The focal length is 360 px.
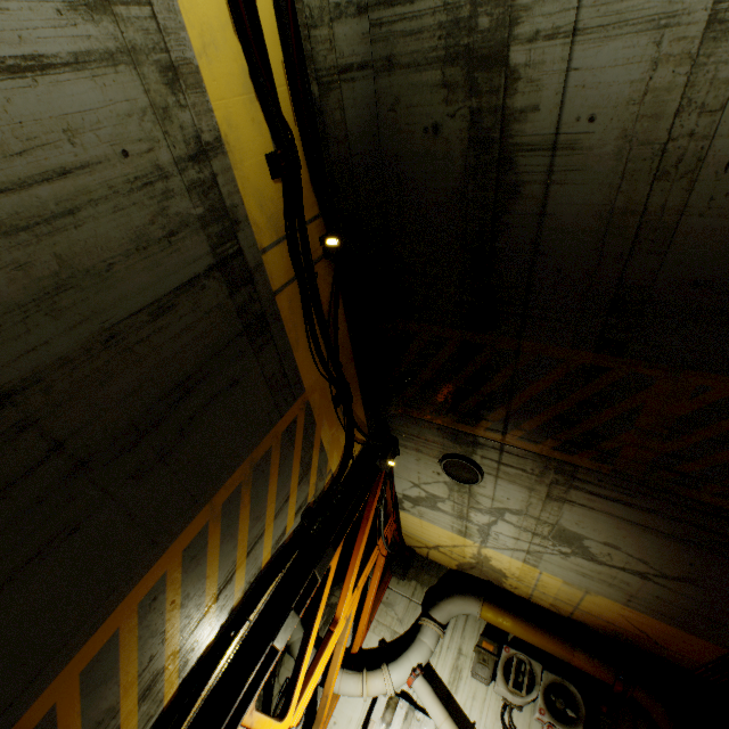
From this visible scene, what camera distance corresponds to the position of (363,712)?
8.12m

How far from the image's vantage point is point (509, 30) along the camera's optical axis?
2.95m

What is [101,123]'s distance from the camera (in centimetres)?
209

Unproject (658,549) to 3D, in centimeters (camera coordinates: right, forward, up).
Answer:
(468, 579, -294)

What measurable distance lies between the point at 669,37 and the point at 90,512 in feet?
17.2

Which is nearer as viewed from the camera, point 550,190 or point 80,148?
point 80,148

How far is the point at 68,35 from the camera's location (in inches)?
74.2

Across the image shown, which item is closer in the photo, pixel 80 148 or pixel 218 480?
pixel 80 148

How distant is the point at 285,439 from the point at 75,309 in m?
2.58

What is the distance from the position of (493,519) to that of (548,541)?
1036 mm

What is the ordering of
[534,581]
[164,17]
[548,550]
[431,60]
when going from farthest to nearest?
[534,581], [548,550], [431,60], [164,17]

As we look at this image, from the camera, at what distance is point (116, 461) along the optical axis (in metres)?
2.59

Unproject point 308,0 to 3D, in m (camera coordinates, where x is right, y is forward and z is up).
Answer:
(-0.49, 3.18, 3.18)

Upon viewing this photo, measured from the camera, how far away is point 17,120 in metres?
1.79

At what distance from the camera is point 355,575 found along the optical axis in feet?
24.9

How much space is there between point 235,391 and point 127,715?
2.92m

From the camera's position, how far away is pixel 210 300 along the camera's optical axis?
298 cm

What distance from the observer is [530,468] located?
238 inches

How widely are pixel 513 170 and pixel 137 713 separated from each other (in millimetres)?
6082

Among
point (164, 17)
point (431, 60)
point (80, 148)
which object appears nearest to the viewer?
point (80, 148)

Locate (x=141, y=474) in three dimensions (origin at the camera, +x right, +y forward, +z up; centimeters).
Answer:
(-170, 278, -84)

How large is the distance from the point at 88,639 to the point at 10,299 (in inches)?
98.5
